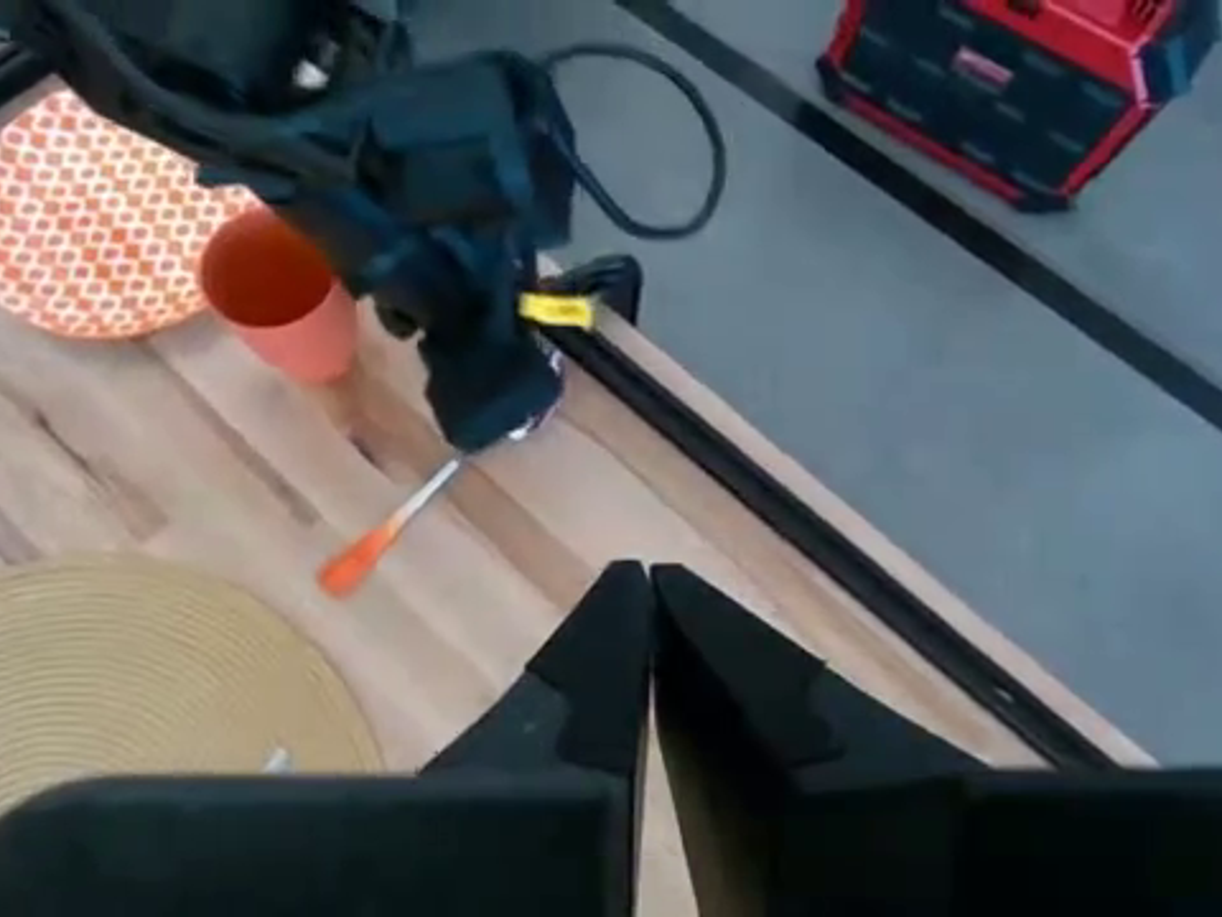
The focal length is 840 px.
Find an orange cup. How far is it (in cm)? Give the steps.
Position in the image: (271, 289)
Edges: (218, 232), (352, 366)
Size in pixels = √((352 - 218)² + (366 - 232)²) = 190 px
Actual size ≈ 10.9 cm
Depth = focal length · actual size / size in pixels = 840 · 10.9 / 190 = 48.2 cm
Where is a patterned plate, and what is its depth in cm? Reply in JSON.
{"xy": [90, 217], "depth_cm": 56.6}
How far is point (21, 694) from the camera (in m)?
0.471
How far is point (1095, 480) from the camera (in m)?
1.422
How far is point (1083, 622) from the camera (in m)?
1.342
